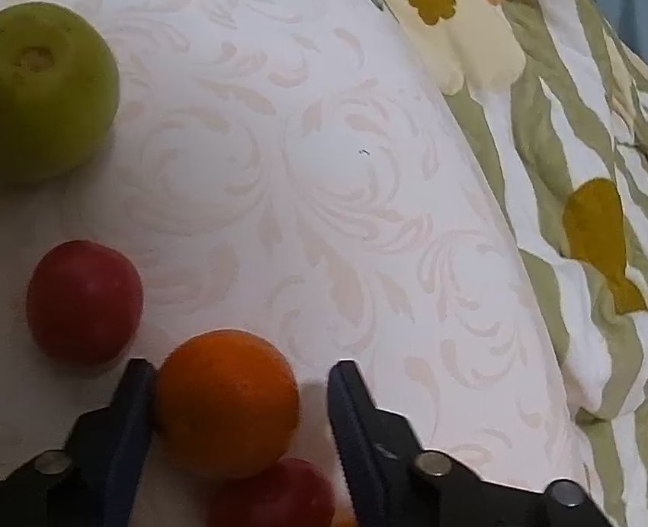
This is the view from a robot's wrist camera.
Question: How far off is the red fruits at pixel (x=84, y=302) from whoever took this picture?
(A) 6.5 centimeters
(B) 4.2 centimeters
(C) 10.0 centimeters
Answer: C

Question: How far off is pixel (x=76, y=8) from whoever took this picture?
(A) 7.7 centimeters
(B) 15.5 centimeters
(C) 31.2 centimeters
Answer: B

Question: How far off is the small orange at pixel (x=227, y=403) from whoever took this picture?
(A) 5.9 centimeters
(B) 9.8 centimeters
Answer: B

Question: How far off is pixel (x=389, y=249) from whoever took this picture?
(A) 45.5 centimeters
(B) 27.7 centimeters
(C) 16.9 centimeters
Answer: C

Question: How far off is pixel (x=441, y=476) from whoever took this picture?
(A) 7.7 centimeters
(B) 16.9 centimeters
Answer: A

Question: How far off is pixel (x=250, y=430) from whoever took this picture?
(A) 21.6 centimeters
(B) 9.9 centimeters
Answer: B

